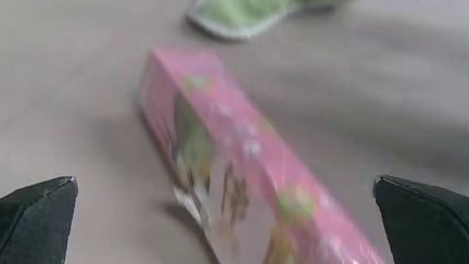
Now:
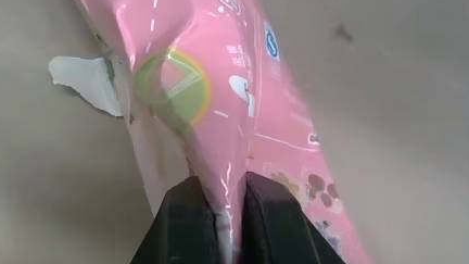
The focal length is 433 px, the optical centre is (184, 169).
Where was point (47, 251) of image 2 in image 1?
out of view
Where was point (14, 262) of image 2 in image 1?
out of view
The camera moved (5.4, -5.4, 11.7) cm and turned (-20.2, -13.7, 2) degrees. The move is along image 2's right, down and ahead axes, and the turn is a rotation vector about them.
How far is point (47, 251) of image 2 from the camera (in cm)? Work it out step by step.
Same point in image 1: out of view, so can't triangulate
Depth ≈ 13.6 cm
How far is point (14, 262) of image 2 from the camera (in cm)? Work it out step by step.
Same point in image 1: out of view, so can't triangulate
Depth ≈ 13.8 cm
